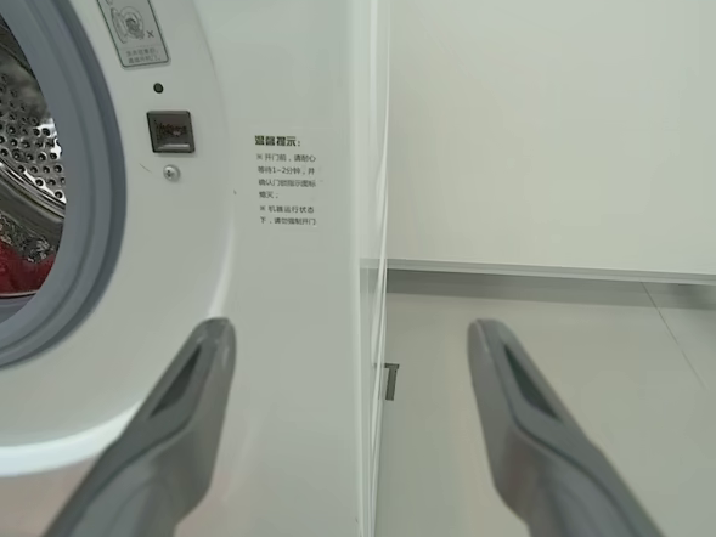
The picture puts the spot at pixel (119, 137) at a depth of 0.280 metres.
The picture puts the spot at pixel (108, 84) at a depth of 0.267 metres.
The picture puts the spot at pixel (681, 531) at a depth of 0.589 metres.
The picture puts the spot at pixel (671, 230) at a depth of 0.889 metres.
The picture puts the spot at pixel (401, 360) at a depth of 0.824 metres.
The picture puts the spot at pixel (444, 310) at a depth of 0.936 metres.
